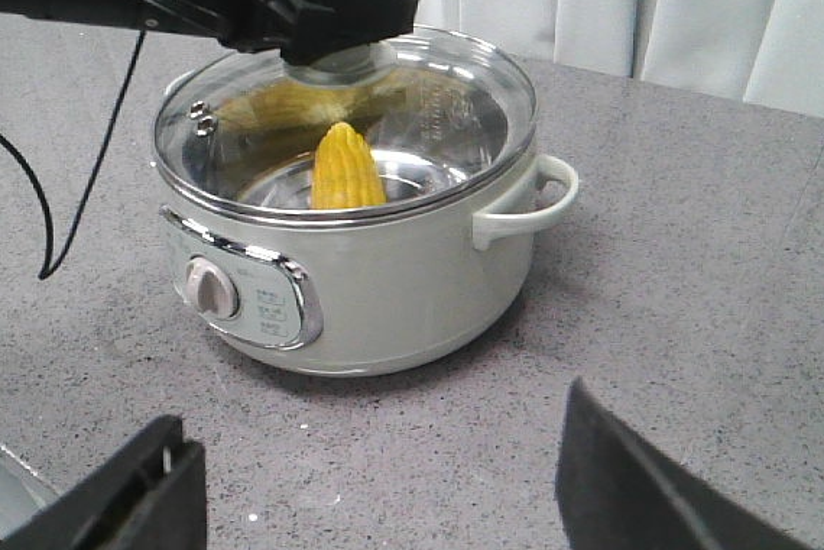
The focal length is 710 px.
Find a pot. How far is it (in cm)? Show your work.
Pixel: (369, 290)
Endpoints: (163, 234), (576, 176)
Size in the image = √((576 - 163)² + (234 - 176)²) = 417 px
Actual size ≈ 23.9 cm
Distance from the camera = focal length · actual size / size in the image = 710 · 23.9 / 417 = 40.7 cm
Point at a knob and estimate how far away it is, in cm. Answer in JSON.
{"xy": [211, 294], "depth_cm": 40.5}
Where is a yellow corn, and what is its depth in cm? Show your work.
Pixel: (346, 178)
Endpoints: (314, 165), (375, 165)
Size in the image = 375 - 314 = 61 px
Actual size ≈ 4.2 cm
Distance from the camera = focal length · actual size / size in the image = 710 · 4.2 / 61 = 48.9 cm
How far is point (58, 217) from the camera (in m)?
0.622
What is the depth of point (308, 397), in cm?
44.8
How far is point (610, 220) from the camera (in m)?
0.561
